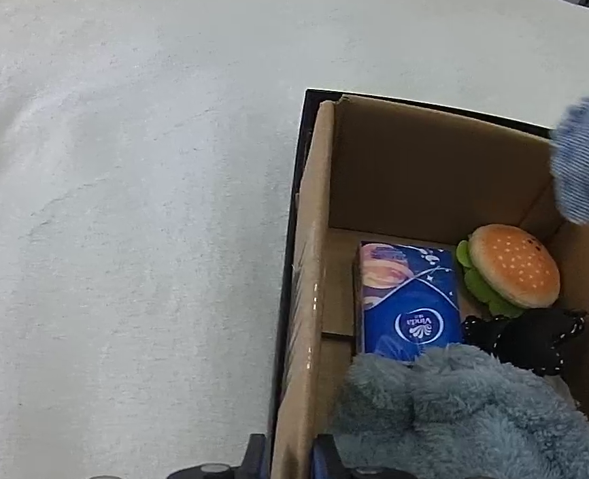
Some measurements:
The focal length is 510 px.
**how much behind pixel (492, 293) is pixel (260, 86)
[centimetres] Use a full sentence.**
The difference in camera distance, pixel (260, 86) minus pixel (492, 293), is 14.4 cm.

**Camera-to-pixel (129, 188) range? [centimetres] Use a full sentence.**
The depth of pixel (129, 188) is 32.9 cm.

**Would you say pixel (424, 261) or pixel (173, 77) is farther from the camera? Use a full sentence.**
Given pixel (424, 261) and pixel (173, 77), the farther one from the lens is pixel (173, 77).

**between pixel (479, 135) and pixel (197, 162) which is further from camera
Use a full sentence.**
Of pixel (479, 135) and pixel (197, 162), the more distant from the viewpoint is pixel (197, 162).

**need distance pixel (424, 261) to pixel (173, 77)
[centimetres] Use a full sentence.**
Measured in 3D, the distance from pixel (424, 261) to pixel (173, 77) is 26.6 cm.

